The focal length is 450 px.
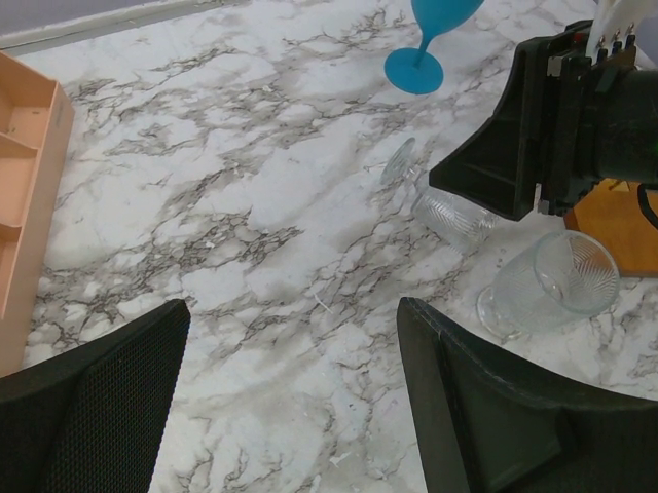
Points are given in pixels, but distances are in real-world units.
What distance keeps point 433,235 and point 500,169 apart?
185mm

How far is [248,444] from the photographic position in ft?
1.18

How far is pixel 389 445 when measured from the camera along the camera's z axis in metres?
0.37

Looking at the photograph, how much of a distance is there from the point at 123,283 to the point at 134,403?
330 mm

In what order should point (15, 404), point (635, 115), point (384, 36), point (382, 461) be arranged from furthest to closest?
point (384, 36)
point (382, 461)
point (635, 115)
point (15, 404)

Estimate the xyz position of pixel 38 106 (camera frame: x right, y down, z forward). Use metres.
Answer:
(-0.306, -0.148, 0.455)

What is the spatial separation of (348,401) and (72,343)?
0.24 metres

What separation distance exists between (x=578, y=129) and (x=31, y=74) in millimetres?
469

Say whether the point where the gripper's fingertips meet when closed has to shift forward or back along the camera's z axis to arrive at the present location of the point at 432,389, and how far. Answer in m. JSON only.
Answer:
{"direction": "back", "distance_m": 0.039}

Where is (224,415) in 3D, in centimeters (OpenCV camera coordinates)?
(-8.7, 14.1, 36.5)

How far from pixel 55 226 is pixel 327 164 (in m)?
0.28

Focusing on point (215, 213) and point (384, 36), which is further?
point (384, 36)

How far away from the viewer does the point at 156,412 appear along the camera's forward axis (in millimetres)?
115

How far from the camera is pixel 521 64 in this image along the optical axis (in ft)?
0.77

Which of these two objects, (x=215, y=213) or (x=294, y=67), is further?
(x=294, y=67)

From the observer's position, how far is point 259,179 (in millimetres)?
463

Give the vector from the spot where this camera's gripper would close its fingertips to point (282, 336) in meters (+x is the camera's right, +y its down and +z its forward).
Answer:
(-0.030, 0.060, 0.250)

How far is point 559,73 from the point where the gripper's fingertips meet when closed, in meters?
0.18

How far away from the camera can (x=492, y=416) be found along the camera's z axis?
7.4cm

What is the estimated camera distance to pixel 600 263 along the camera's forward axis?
1.115 ft

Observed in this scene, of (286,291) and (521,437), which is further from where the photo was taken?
(286,291)

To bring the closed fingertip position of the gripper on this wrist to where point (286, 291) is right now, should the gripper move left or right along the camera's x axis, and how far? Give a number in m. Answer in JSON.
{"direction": "left", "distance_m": 0.028}

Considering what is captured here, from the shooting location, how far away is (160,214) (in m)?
0.43

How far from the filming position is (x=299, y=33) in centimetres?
55.9

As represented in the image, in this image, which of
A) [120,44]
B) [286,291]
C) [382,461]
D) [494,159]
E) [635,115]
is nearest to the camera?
[635,115]

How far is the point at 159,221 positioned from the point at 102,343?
1.152 feet

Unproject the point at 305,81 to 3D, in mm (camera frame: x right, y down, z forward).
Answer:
(-28, -195, 527)
